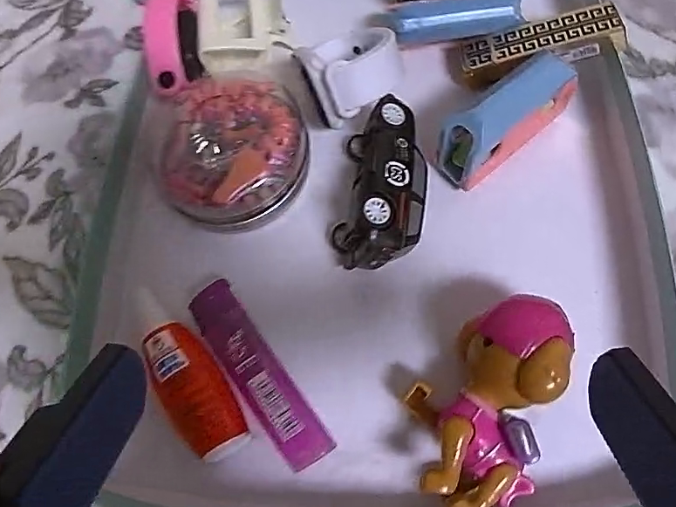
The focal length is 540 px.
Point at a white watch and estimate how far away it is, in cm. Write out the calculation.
Position in the image: (350, 71)
Endpoints: (313, 91), (399, 51)
Size in pixels = sqrt((399 - 313)^2 + (91 - 51)^2) = 95 px
Physical size: about 4.0 cm
Distance = focal length * physical size / size in pixels = 540 * 4.0 / 95 = 22.7 cm
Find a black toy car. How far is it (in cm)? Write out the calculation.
Position in the image: (385, 188)
Endpoints: (354, 179), (426, 193)
Size in pixels = sqrt((426 - 354)^2 + (193 - 179)^2) = 73 px
Physical size: about 2.8 cm
Distance = focal length * physical size / size in pixels = 540 * 2.8 / 73 = 20.7 cm
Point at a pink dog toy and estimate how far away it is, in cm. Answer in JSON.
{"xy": [494, 407], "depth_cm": 16.8}
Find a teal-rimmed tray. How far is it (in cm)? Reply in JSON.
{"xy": [593, 217], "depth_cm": 22.4}
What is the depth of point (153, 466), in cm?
18.3
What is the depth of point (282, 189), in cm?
21.8
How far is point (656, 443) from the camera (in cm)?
7.3
